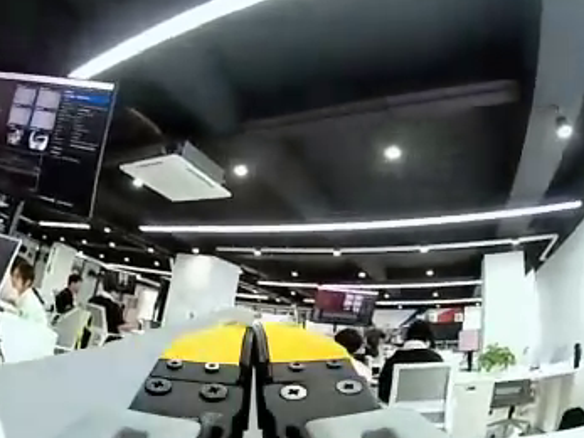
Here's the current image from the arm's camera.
Q: So is the point at column 217, row 265 further from the camera than 1000 centimetres, would you say?
A: no
Q: Report the point-to-point distance between the point at column 428, row 169 and the point at column 445, row 214. Give it in cm. Roughly is fine. Spell it out.
A: sixty-eight centimetres
Q: Which one is more in the foreground, the point at column 493, row 201 or the point at column 461, row 155?
A: the point at column 461, row 155
